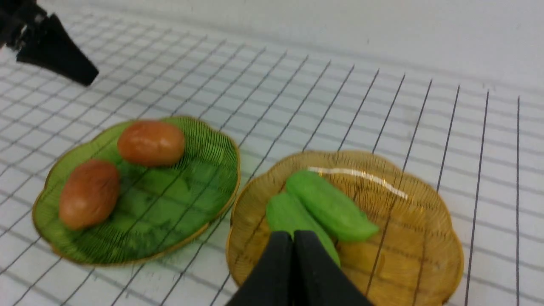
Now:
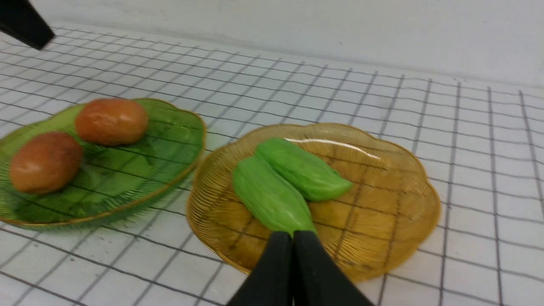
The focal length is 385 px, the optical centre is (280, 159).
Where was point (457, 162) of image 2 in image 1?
[482, 195]
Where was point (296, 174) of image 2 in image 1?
[326, 216]
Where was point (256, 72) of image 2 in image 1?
[284, 76]
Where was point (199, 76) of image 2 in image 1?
[228, 81]
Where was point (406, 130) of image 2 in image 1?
[433, 152]
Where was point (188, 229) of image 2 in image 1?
[226, 269]
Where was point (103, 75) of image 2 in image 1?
[136, 78]
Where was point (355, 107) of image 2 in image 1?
[381, 122]
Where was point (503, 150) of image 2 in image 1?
[528, 181]
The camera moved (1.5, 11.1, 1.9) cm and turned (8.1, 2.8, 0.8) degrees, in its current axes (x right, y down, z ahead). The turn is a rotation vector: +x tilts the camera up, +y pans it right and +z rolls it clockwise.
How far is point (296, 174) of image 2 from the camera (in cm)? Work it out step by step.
Match in image 1: (326, 216)
Lens distortion: small
Corrected for the turn = (326, 216) rotated by (-8.1, -2.8, -0.8) degrees = (309, 272)
Shift in y = 272 - 174 = 98 px
Pixels from centre = 272 - 159 = 113 px
Depth = (focal length * move down - pixels from centre * move ahead) / shift = (385 * 11.1 - 113 * 1.9) / 98 = (4273.5 - 214.7) / 98 = 4058.8 / 98 = 41.4 cm
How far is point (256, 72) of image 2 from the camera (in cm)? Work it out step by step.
Match in image 1: (284, 76)
Lens distortion: small
Corrected for the turn = (284, 76) rotated by (-8.1, -2.8, -0.8) degrees = (264, 132)
Shift in y = 132 - 72 = 60 px
Pixels from centre = 132 - 159 = -27 px
Depth = (focal length * move down - pixels from centre * move ahead) / shift = (385 * 11.1 - (-27) * 1.9) / 60 = (4273.5 - (-51.3)) / 60 = 4324.8 / 60 = 72.1 cm
